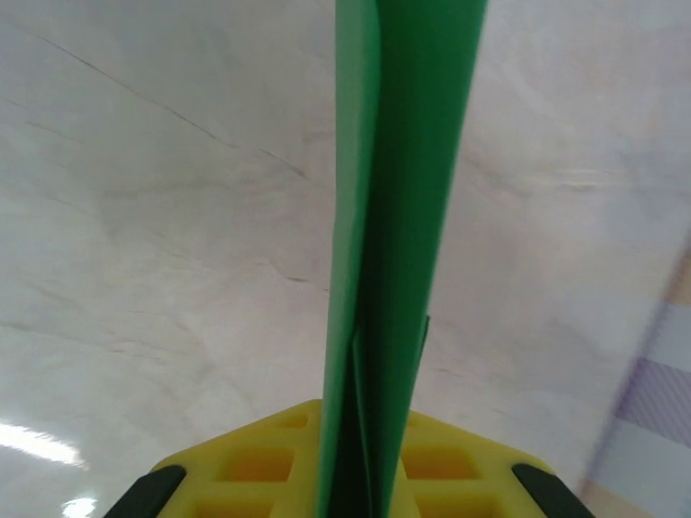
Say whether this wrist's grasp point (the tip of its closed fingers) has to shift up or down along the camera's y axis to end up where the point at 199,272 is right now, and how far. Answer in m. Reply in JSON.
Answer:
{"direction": "up", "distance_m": 0.030}

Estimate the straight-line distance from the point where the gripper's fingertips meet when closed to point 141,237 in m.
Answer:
0.127

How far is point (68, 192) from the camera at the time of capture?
15.9cm

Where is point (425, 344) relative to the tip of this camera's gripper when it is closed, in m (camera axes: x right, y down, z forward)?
(0.056, 0.022, 0.193)

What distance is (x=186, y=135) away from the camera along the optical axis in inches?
7.08

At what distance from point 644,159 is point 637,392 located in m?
0.310

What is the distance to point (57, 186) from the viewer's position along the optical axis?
0.516 feet

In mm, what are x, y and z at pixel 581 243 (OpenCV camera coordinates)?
(219, -16, 384)

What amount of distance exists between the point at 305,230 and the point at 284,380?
8.1 centimetres

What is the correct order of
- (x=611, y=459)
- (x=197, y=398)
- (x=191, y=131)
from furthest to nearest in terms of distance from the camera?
(x=611, y=459)
(x=197, y=398)
(x=191, y=131)

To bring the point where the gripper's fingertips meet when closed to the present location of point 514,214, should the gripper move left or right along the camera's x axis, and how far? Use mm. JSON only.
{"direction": "right", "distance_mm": 130}

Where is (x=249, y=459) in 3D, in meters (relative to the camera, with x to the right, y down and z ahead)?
(-0.015, 0.034, 0.072)

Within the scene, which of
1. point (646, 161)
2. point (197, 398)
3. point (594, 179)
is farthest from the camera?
point (646, 161)

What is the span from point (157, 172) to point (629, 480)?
2.014ft

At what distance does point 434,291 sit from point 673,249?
0.418 m

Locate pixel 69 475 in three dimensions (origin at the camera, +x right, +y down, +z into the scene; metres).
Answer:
(-0.113, 0.090, 0.176)

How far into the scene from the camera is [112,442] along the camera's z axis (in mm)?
183

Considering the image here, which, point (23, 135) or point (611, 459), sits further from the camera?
point (611, 459)

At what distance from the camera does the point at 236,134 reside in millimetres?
192

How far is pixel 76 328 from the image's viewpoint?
0.552 ft

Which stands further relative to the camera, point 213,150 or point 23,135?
point 213,150

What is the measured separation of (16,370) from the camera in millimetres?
160

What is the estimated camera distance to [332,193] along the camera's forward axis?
0.739ft

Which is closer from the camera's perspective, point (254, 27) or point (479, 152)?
point (254, 27)

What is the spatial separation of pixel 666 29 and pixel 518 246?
293mm

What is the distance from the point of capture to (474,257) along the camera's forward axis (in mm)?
300

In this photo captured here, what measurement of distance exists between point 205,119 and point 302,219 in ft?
0.217
